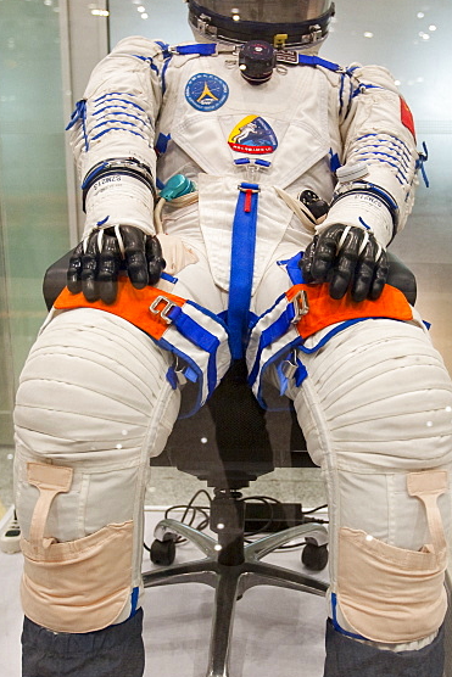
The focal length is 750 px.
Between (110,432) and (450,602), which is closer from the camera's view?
(110,432)

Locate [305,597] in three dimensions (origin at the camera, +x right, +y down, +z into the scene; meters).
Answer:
(0.16, 0.52, 1.50)

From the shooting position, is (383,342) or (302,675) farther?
(302,675)

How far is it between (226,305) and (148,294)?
5.5 inches

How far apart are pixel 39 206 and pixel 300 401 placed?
4.63 feet

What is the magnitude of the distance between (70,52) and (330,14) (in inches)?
35.1

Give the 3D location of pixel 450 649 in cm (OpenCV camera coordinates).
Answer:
(36, 50, 117)

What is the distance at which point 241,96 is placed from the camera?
4.06ft

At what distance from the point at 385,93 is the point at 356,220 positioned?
0.33 meters

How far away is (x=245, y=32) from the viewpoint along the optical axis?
4.19 feet

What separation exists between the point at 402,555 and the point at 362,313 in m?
0.31

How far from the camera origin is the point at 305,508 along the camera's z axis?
1.93 meters

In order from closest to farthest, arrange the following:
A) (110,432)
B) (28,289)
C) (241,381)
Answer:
1. (110,432)
2. (241,381)
3. (28,289)

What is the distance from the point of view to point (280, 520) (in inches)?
62.1

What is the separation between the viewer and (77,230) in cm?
212

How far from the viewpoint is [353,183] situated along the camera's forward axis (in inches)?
46.3

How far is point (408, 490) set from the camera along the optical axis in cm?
88

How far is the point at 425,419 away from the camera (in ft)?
2.93

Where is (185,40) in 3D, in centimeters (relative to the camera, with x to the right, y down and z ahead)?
(-10, -77, 197)

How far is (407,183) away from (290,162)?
20cm

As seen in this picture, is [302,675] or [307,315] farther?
[302,675]

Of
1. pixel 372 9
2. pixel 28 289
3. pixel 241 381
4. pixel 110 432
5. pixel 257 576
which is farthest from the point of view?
pixel 28 289

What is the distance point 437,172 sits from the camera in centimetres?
196
